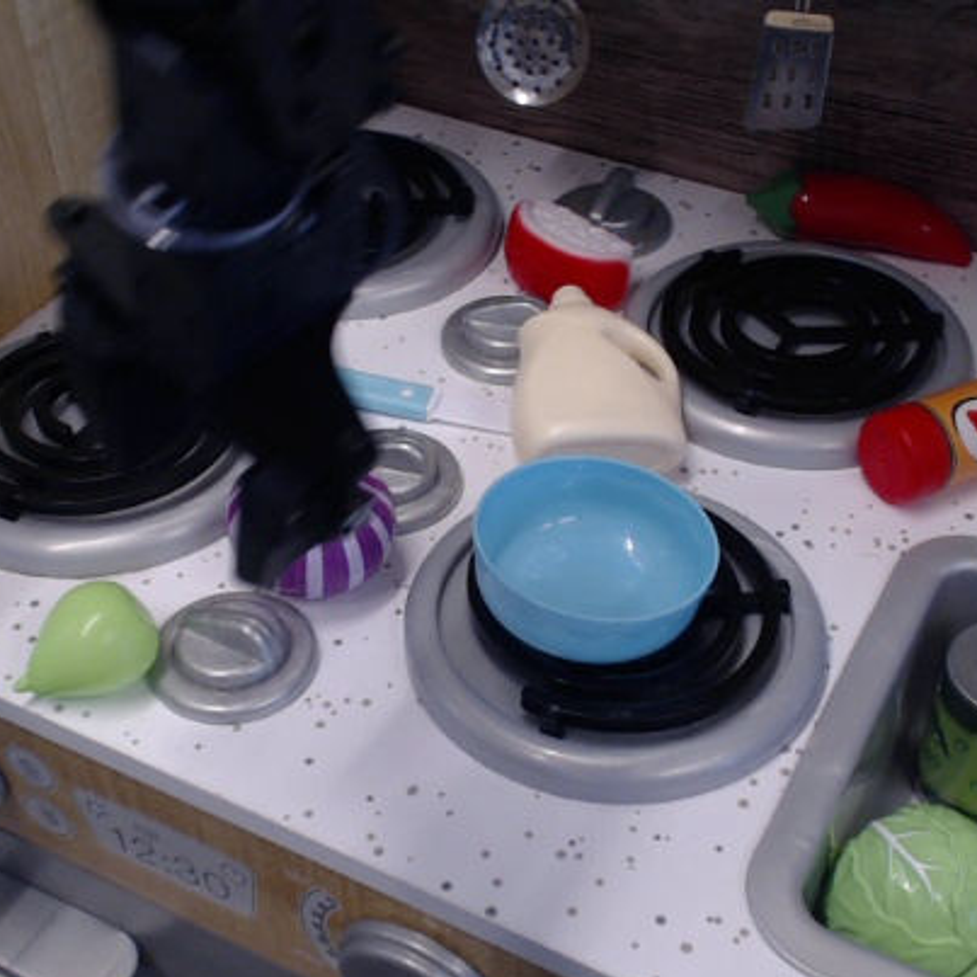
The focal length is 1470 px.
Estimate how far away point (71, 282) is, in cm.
35.3
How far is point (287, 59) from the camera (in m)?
0.26
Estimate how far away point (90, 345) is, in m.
0.35
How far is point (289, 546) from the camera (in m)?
0.35
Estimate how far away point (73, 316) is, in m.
0.35
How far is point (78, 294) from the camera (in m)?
0.35
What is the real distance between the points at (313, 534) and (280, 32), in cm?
15.0
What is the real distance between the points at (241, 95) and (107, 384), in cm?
12.2
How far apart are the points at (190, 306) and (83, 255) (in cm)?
4.5
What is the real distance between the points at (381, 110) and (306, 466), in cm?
7.9
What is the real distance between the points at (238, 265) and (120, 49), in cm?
4.9
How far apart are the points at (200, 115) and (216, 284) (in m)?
0.04
